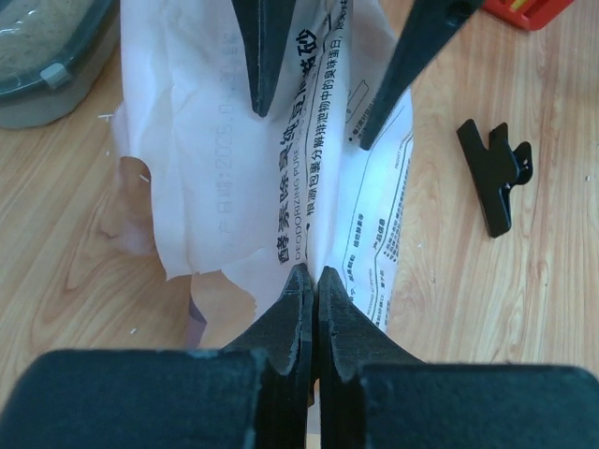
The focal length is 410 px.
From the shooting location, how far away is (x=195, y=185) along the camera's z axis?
20.4 centimetres

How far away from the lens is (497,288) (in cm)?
30.3

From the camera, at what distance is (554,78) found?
391 mm

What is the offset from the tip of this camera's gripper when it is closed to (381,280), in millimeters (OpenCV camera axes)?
(37, 10, 62)

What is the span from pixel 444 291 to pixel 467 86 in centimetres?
19.7

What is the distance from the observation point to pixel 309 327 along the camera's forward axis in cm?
9.5

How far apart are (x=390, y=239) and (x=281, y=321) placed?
0.137 metres

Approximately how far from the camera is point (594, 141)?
371 mm

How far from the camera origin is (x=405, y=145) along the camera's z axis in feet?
0.725

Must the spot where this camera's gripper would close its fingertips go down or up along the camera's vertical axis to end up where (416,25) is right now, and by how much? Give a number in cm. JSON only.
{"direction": "up", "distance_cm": 8.7}

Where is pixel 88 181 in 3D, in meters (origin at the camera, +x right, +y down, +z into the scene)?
(-0.143, -0.029, 0.281)

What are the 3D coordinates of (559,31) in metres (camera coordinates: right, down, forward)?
(0.277, -0.206, 0.415)

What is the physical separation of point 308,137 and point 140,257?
16.3cm

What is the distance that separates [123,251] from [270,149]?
0.136m

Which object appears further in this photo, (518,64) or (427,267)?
(518,64)

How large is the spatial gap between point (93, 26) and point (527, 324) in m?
0.358

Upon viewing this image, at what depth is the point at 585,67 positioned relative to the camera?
1.325 ft

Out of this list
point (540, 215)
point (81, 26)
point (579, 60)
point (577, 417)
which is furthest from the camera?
point (579, 60)

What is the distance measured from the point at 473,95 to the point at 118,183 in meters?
0.307

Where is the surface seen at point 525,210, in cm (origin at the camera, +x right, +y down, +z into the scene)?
(19.1, -1.1, 33.1)

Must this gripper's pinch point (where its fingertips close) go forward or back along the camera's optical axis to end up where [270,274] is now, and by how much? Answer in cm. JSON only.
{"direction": "forward", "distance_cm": 2.1}

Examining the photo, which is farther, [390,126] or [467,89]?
[467,89]

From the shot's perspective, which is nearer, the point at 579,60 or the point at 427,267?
the point at 427,267

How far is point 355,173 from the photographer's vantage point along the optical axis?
20.7cm

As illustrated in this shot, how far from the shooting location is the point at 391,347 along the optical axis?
3.14 inches

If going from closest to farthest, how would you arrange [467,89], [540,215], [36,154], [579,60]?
[36,154] < [540,215] < [467,89] < [579,60]

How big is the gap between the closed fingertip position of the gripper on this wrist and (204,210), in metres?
0.078
